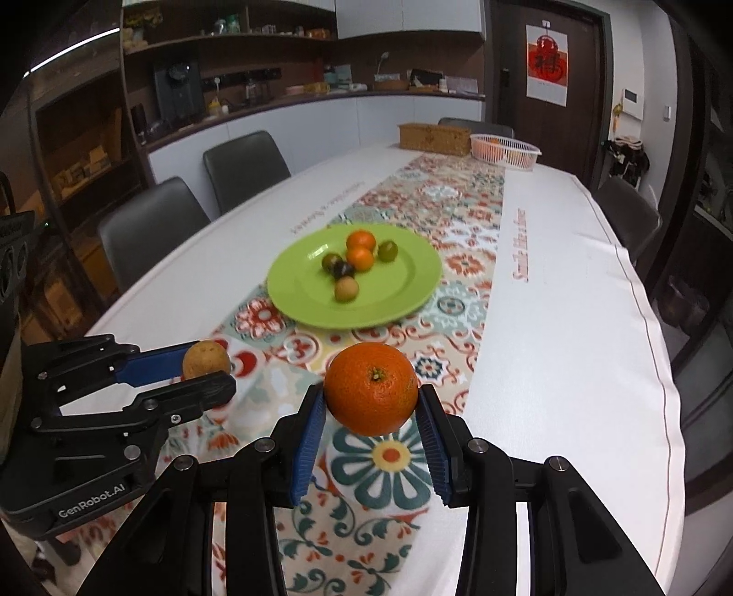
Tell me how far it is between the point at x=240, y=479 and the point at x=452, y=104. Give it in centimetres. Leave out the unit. 206.3
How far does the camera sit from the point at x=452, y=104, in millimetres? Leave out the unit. 1425
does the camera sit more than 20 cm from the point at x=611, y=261 Yes.
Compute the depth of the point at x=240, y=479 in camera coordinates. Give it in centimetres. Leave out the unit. 6.1
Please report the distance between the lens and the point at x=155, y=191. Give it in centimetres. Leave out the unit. 66.6
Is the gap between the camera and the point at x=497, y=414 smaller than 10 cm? No.
